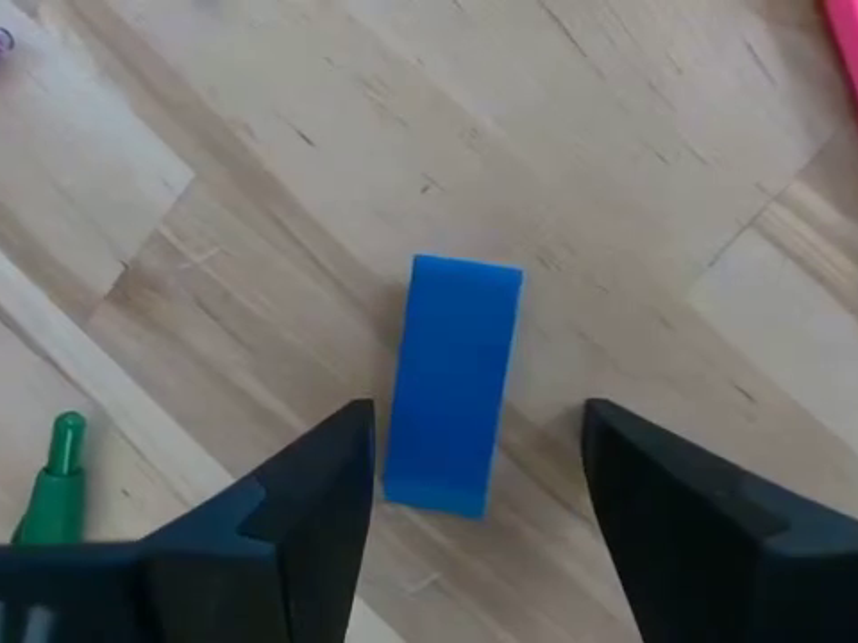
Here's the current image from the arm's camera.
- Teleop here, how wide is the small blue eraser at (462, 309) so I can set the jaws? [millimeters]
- approximately 19 millimeters
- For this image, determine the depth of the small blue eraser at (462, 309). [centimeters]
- approximately 10.1 centimeters
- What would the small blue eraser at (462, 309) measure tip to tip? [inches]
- approximately 1.8 inches
